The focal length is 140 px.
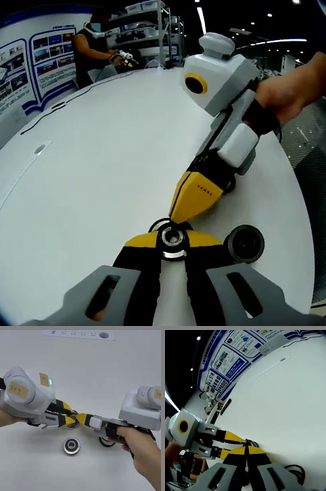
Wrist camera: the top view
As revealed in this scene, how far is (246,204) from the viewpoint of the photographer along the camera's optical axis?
0.499 ft

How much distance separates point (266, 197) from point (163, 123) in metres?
0.249

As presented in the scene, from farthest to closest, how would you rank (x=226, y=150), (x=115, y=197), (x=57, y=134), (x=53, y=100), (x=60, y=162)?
(x=53, y=100), (x=57, y=134), (x=60, y=162), (x=115, y=197), (x=226, y=150)

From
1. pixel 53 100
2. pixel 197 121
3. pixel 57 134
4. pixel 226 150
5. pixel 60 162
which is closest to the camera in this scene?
pixel 226 150

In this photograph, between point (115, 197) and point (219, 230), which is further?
point (115, 197)

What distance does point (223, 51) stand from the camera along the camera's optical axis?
10.1 cm

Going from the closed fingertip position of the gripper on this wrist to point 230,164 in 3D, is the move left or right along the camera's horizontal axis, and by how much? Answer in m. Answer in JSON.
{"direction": "right", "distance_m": 0.039}

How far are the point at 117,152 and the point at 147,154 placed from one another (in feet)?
0.190

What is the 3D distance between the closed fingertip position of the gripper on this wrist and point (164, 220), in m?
0.024

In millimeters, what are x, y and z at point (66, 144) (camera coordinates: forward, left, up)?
(294, 237, 47)

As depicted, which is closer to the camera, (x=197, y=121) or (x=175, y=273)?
(x=175, y=273)

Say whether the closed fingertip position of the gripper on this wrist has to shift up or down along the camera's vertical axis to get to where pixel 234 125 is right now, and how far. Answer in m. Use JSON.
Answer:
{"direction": "up", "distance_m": 0.089}

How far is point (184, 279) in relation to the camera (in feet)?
0.330

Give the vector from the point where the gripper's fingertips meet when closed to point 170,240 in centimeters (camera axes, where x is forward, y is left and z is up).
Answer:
(1.5, 0.1, -1.6)

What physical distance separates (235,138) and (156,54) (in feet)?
8.174

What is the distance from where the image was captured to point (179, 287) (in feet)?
0.311

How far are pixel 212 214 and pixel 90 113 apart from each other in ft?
1.524

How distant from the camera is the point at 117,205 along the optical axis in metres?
0.168

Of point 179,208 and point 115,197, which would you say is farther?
point 115,197

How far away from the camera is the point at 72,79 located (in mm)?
1726

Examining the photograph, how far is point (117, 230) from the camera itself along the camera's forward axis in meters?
0.144

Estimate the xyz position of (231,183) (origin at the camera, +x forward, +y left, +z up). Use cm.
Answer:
(17.8, -9.2, -2.8)

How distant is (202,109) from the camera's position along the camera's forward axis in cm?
36.1

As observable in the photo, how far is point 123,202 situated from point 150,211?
37mm

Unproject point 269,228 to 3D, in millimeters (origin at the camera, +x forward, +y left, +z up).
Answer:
(123, -125, -77)

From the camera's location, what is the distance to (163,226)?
0.129 meters

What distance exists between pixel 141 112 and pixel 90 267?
0.352m
